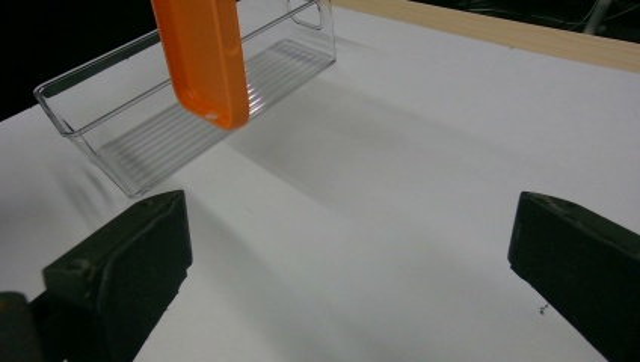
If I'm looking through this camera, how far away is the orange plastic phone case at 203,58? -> 17.8 centimeters
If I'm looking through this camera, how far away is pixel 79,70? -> 28.5 centimeters
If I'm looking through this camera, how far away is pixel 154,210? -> 7.1 centimeters
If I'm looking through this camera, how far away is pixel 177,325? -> 19.7 centimeters
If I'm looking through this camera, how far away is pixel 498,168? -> 23.7 centimeters
